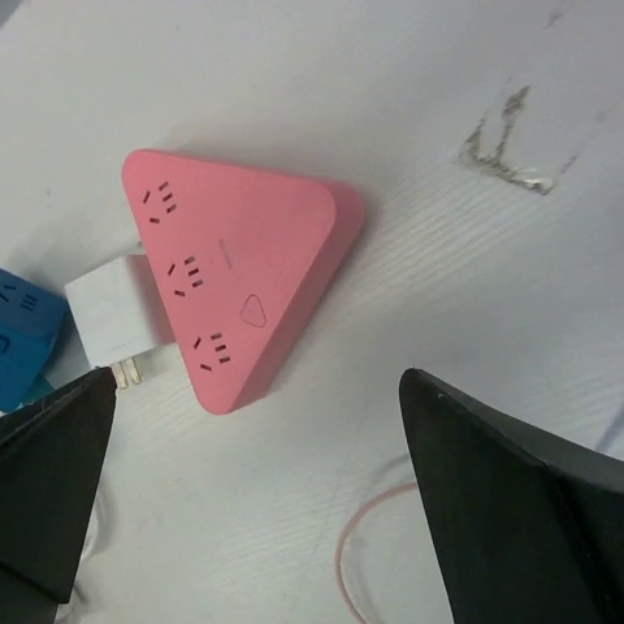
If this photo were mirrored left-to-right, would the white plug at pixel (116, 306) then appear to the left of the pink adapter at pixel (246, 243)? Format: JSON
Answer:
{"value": "no"}
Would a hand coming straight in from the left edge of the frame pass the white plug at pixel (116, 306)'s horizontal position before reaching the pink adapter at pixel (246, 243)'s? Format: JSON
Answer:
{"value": "yes"}
